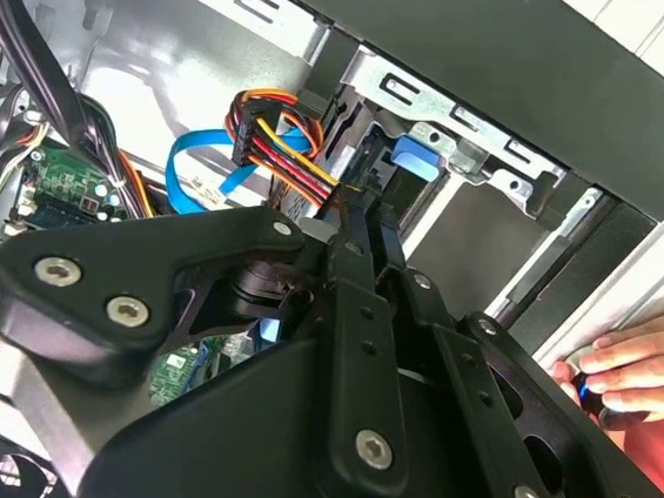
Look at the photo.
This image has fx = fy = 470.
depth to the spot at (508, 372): 11.2 centimetres
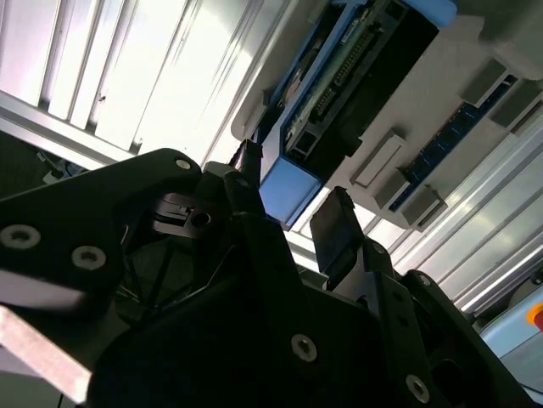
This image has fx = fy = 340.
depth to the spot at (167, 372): 5.9 centimetres
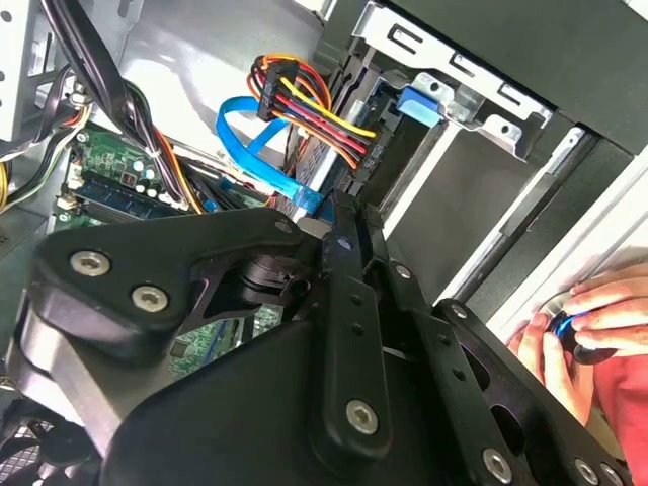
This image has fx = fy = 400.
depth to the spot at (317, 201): 17.1 centimetres
